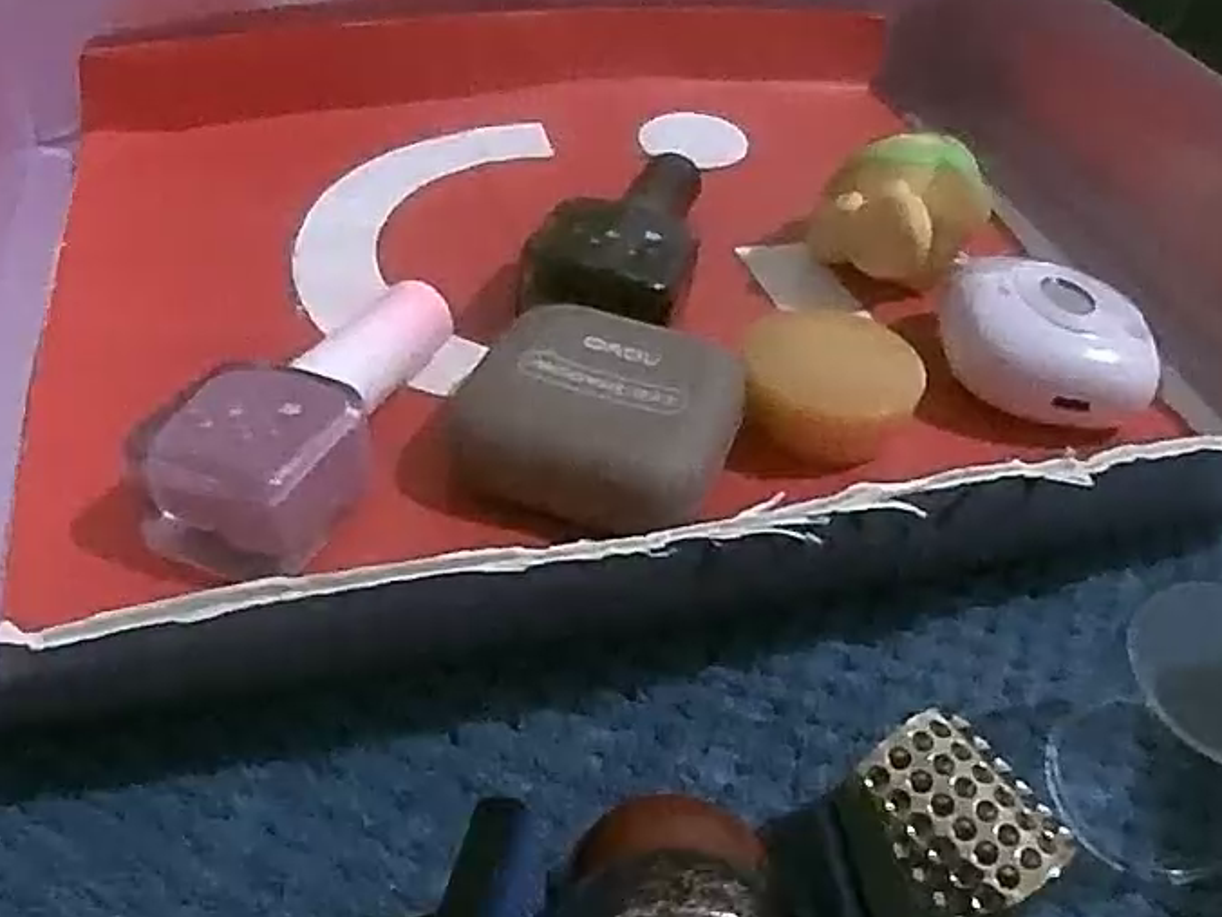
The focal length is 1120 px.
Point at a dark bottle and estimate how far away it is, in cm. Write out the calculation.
Position in the image: (624, 255)
Edge pixels: (539, 226), (697, 242)
Size in the image = √((697 − 539)² + (242 − 226)²) = 159 px
Physical size ≈ 3.5 cm
Distance = focal length × physical size / size in the image = 1120 × 3.5 / 159 = 24.7 cm
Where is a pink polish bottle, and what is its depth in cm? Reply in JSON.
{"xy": [252, 467], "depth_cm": 16.7}
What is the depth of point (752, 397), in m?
0.212
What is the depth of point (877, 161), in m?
0.250
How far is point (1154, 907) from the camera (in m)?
0.158
